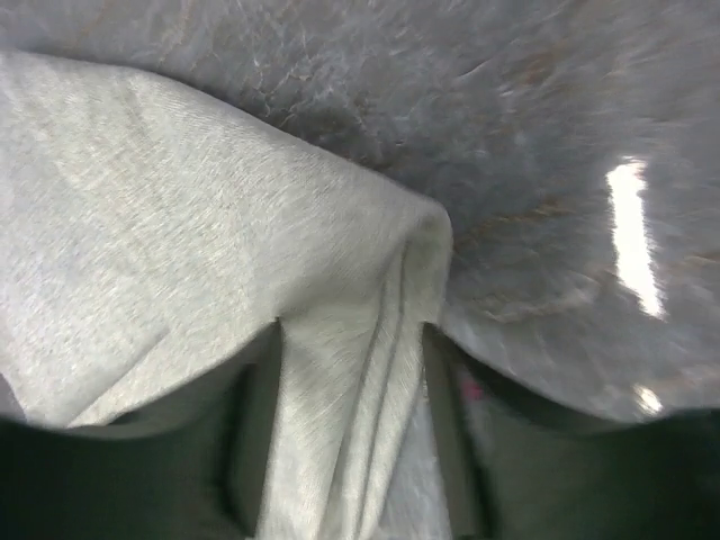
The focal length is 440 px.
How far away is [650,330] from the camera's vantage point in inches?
5.45

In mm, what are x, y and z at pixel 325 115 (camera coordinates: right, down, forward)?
(-12, -57, 161)

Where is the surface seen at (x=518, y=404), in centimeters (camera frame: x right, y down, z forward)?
(2.9, 2.4, 8.0)

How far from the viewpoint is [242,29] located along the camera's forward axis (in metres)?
0.165

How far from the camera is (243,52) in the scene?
0.167 meters

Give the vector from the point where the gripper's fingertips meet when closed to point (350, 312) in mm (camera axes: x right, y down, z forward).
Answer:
(-1, -6, 13)

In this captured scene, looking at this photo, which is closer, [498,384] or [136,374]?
[498,384]

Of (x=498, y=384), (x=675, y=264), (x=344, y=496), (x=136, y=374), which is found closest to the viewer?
(x=498, y=384)

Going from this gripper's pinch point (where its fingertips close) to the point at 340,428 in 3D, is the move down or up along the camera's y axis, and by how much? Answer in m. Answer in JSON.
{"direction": "down", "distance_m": 0.044}

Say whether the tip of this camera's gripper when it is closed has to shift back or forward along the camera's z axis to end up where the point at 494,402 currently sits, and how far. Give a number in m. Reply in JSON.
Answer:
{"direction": "back", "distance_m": 0.067}

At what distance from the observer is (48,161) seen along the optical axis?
218 mm

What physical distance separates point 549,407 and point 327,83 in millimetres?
130

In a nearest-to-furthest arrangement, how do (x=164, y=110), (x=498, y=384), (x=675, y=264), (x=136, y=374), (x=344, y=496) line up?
(x=498, y=384)
(x=675, y=264)
(x=164, y=110)
(x=344, y=496)
(x=136, y=374)

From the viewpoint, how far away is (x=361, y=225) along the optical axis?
0.142 m

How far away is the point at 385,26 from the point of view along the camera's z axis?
0.474 ft

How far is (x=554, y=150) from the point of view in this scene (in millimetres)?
135

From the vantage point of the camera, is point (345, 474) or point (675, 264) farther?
point (345, 474)

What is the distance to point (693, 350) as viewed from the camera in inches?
5.33

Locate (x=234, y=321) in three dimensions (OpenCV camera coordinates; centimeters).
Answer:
(-5.4, 2.2, 19.3)

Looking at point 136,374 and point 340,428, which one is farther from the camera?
point 136,374

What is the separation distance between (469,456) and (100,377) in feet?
0.805

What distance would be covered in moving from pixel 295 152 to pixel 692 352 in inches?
5.54

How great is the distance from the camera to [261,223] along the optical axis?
0.158m

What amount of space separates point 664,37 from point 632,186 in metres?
0.040

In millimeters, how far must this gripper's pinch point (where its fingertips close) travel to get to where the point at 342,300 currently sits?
14
